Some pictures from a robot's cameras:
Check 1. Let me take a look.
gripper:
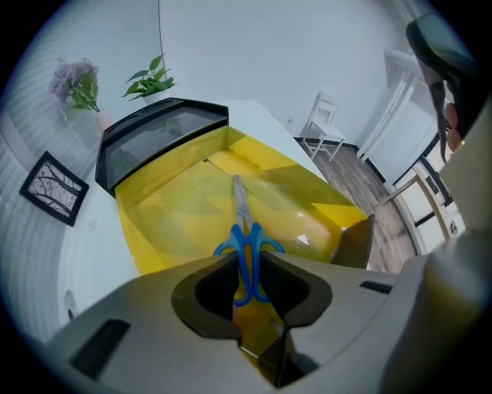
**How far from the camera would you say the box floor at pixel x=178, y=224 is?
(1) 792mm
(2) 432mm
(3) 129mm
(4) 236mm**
3

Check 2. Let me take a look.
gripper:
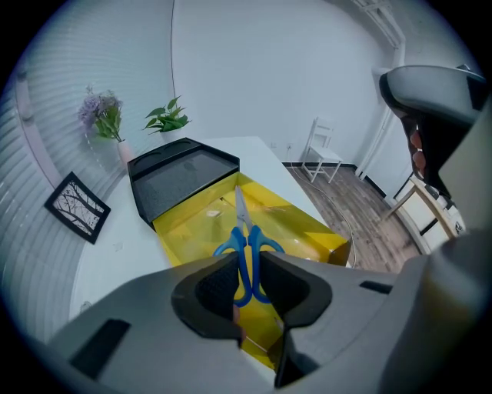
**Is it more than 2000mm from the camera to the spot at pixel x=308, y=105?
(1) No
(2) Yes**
1

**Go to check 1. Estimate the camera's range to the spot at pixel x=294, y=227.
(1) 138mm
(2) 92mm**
1

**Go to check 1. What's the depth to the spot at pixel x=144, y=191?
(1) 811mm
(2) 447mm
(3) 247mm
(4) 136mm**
4

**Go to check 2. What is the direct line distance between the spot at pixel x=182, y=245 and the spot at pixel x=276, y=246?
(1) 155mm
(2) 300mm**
1

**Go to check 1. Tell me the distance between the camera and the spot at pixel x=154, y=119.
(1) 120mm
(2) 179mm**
2

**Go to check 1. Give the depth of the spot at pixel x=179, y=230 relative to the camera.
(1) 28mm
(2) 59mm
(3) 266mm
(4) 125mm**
4

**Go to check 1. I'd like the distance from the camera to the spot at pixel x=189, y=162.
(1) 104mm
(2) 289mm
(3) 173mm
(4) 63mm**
3

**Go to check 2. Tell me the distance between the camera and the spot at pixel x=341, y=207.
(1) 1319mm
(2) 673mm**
1

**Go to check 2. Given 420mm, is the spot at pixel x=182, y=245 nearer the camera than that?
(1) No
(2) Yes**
2

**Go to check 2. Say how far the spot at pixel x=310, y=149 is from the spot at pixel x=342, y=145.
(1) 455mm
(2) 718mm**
2

